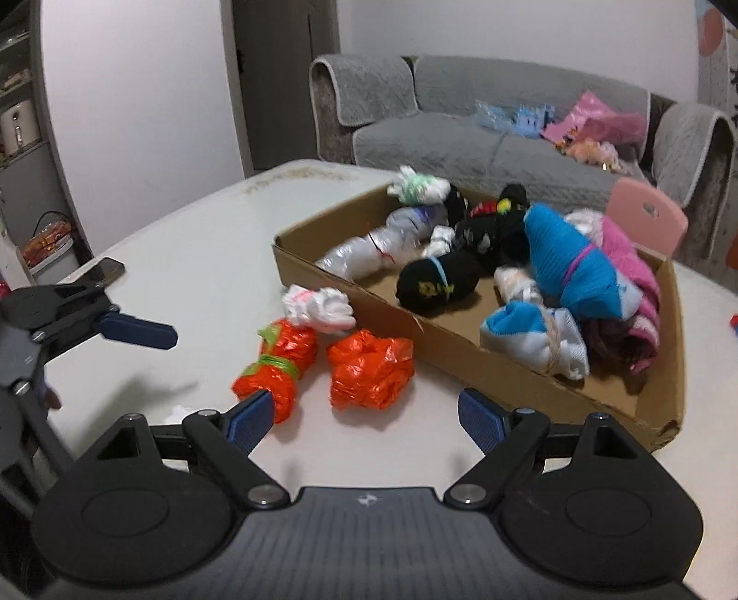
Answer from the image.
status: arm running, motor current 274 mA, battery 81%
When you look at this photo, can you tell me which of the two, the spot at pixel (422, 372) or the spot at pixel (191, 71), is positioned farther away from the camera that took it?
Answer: The spot at pixel (191, 71)
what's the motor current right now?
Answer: 274 mA
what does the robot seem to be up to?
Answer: sorting bundles with a box
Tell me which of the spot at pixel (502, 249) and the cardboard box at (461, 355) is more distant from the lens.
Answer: The spot at pixel (502, 249)
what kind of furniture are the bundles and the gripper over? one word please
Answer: table
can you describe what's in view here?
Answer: a shallow cardboard box full of tied-up bundles of cloth and plastic sits on a white table, with a few more bundles lying in front of it. black gripper fingers reach in from the bottom of the view, and part of another dark robotic device is at the left. behind the table there's a grey sofa with some colourful items on it, plus a pink chair.
